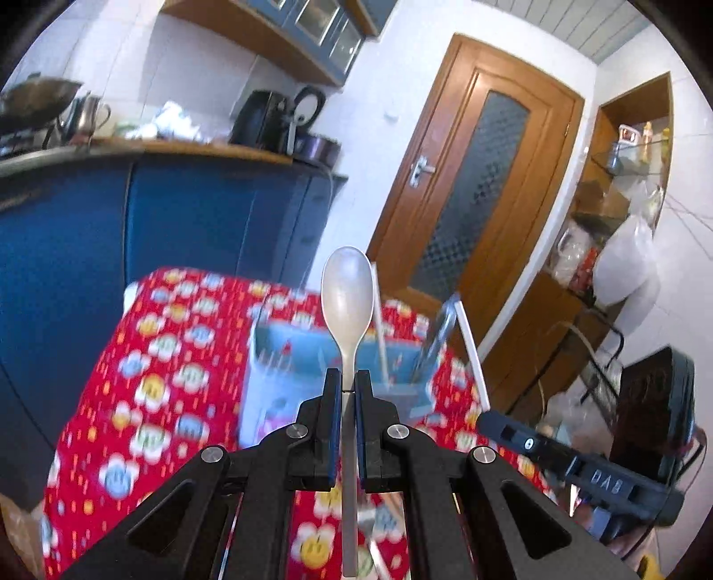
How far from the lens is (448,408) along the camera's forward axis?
37.7cm

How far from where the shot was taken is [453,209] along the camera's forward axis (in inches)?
52.84

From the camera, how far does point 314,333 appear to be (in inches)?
9.58

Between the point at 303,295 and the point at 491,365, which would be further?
the point at 491,365

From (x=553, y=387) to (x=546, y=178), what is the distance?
1.11 metres

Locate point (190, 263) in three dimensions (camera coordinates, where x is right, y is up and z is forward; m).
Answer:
(-0.457, 0.121, 0.688)

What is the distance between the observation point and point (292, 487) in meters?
0.07

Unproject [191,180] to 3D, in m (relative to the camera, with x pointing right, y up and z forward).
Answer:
(-0.387, 0.303, 0.540)

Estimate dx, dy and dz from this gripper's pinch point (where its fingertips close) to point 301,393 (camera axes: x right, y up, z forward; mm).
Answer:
(-36, -30, 62)

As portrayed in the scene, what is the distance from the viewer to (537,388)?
0.73 metres

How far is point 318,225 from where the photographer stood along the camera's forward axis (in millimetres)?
1492

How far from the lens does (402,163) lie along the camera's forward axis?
1.32 metres

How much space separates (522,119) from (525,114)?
1.78 inches

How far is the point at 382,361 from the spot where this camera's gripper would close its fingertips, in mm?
136

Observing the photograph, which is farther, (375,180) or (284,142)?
(375,180)

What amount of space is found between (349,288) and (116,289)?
0.62 meters

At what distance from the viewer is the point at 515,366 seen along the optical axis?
1.21 metres

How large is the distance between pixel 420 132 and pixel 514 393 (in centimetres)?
143.2

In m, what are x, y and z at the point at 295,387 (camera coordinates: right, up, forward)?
(-0.039, -0.059, 0.189)

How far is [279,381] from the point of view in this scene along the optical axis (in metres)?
0.18

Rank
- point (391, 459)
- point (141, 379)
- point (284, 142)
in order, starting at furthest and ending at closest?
point (284, 142) → point (141, 379) → point (391, 459)

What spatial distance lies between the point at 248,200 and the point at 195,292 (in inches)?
20.61

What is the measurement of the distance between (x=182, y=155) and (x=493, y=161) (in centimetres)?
141.4

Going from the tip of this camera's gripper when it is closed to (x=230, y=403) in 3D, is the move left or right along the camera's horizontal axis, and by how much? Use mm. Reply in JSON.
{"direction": "left", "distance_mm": 130}

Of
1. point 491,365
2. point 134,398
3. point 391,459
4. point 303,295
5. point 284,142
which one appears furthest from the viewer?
point 491,365

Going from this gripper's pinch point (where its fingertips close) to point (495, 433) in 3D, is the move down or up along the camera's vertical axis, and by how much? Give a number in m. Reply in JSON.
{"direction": "down", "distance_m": 0.044}

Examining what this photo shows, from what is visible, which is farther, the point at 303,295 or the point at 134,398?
the point at 303,295
